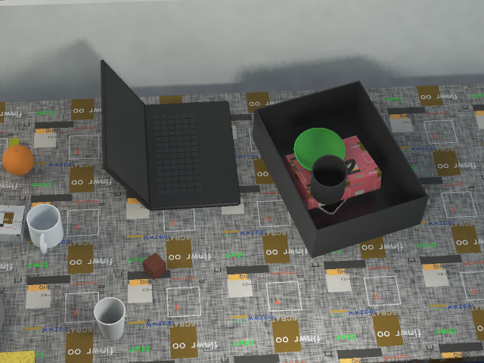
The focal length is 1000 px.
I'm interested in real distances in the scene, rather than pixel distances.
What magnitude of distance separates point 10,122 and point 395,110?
3.435 ft

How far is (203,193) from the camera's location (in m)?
2.541

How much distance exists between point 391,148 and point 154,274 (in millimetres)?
688

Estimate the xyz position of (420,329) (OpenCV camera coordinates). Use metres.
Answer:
(0.421, 0.348, 2.348)

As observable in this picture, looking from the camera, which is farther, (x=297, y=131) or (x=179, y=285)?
(x=297, y=131)

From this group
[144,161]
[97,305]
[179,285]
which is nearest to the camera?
[97,305]

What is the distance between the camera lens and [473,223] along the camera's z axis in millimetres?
2531

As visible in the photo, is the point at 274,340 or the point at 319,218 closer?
the point at 274,340

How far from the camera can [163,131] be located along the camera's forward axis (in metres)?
2.653

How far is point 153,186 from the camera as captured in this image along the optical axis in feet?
8.359

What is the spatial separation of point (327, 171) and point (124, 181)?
0.500 metres

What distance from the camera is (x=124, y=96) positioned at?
2.593 metres

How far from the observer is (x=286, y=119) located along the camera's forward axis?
2.652 metres

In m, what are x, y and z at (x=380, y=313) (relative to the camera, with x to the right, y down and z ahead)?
(0.330, 0.314, 2.369)

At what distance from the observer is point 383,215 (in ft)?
7.920

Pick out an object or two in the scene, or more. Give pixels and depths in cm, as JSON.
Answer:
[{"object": "mug", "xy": [330, 177], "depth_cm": 247.0}, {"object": "laptop", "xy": [168, 149], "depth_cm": 261.8}]

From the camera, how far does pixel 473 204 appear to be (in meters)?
2.565

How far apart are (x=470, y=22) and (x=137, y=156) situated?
38.25 inches
